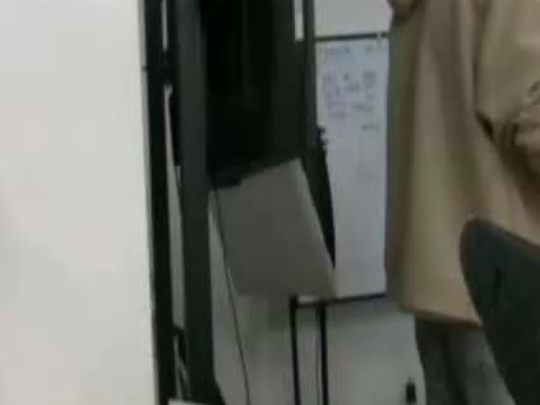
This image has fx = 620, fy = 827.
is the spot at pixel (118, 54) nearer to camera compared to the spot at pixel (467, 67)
yes
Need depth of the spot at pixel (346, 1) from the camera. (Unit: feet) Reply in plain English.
I'd estimate 10.9 feet.
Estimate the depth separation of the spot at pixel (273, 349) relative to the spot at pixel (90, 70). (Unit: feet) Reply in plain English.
By about 7.6 feet.
